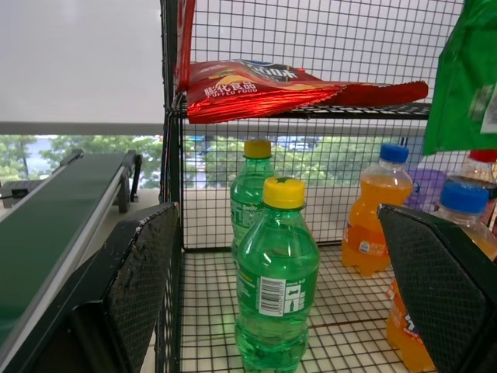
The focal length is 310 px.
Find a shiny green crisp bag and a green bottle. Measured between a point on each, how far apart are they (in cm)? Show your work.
Shiny green crisp bag: at (468, 83), depth ≈ 17.0 cm
Green bottle: at (278, 254), depth ≈ 21.3 cm
Difference in the image plane ≈ 14.7 cm
Depth difference = 21.3 - 17.0 = 4.3 cm
Distance = √(difference in the image plane² + depth difference²) = √(14.7² + 4.3²) = 15.3 cm
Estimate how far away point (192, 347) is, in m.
0.273
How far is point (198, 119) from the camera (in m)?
0.163
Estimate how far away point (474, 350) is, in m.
0.060
